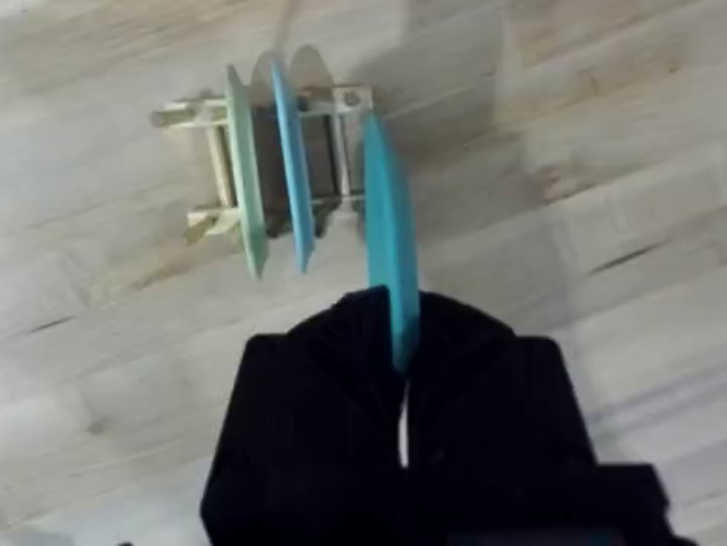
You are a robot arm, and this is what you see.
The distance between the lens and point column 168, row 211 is 37.8 cm.
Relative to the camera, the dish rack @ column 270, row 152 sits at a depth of 36.6 cm.
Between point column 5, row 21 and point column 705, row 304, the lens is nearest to point column 5, row 21.
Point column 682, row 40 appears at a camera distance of 34.7 cm.
